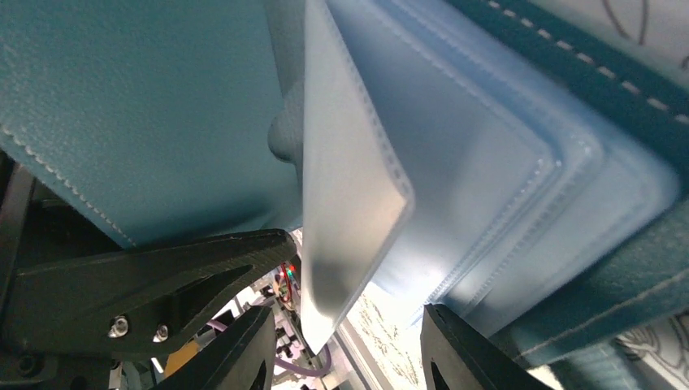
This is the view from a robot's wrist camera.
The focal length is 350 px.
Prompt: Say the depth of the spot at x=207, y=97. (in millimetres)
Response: 81 mm.

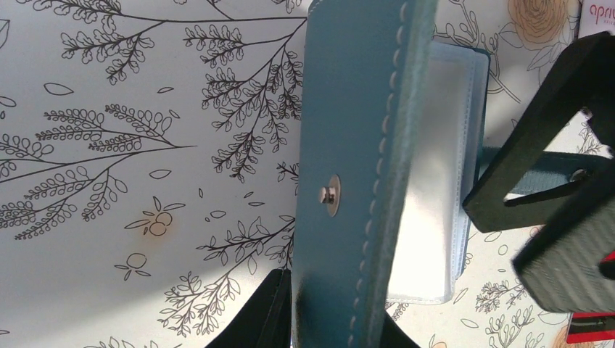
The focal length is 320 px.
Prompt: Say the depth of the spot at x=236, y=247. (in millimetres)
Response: 116 mm.

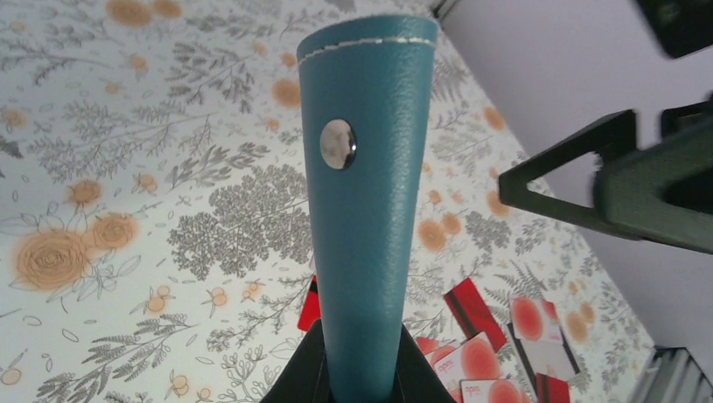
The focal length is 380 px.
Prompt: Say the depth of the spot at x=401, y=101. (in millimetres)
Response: 49 mm.

